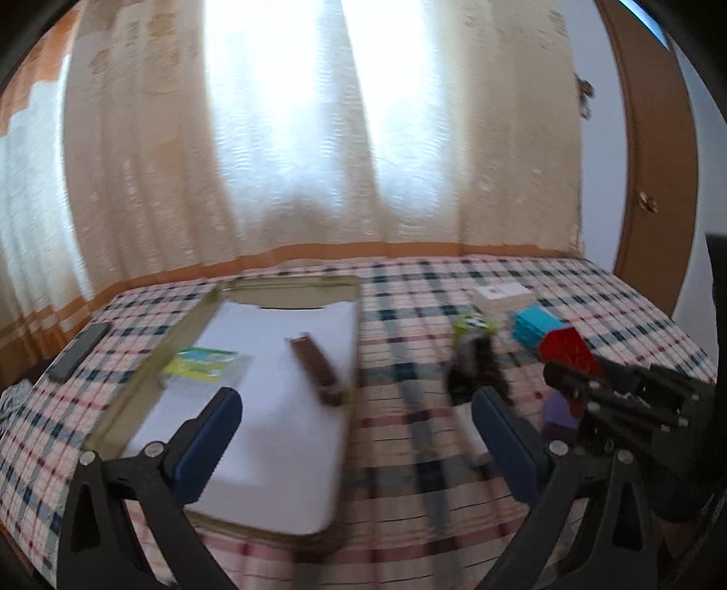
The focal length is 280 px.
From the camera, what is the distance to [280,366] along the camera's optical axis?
271 millimetres

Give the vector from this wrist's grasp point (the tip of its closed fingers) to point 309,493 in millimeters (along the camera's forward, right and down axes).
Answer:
(24, -31, 88)

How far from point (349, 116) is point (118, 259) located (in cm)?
58.6

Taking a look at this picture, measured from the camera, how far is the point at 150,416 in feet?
0.656

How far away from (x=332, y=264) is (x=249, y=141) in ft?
0.910

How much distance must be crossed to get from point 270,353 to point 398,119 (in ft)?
1.356

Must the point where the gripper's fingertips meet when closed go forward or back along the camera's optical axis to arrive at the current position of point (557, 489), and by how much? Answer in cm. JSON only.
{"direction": "back", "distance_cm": 8.7}

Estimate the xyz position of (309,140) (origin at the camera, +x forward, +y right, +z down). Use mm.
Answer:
(409, -79, -294)

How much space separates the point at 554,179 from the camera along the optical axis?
0.422 metres

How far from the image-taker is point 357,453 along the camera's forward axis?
188mm

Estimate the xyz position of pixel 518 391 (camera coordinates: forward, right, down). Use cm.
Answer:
(22.3, 15.4, 7.7)

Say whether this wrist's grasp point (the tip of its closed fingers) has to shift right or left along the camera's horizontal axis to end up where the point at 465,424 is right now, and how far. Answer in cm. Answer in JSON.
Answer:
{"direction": "right", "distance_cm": 8.2}

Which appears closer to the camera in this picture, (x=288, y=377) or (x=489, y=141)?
(x=288, y=377)

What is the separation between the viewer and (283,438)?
0.645ft

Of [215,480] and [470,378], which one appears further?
[470,378]

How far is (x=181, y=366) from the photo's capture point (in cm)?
23.0

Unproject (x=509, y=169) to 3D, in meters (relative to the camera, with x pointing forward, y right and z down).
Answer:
(0.423, 0.296, -0.270)

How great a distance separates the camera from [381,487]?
16.1cm

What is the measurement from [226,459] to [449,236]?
0.505 metres

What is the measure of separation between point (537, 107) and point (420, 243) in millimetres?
392

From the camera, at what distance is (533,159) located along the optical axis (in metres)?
0.402

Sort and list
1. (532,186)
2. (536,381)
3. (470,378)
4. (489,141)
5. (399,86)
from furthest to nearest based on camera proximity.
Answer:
(532,186) → (489,141) → (399,86) → (536,381) → (470,378)

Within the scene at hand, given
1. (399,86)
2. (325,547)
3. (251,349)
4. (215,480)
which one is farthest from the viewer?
(399,86)

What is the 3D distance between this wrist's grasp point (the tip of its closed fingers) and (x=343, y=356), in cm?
15.0

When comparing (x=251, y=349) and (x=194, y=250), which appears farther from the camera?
(x=194, y=250)

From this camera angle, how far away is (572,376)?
127 mm

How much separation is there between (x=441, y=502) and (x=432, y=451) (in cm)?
4.4
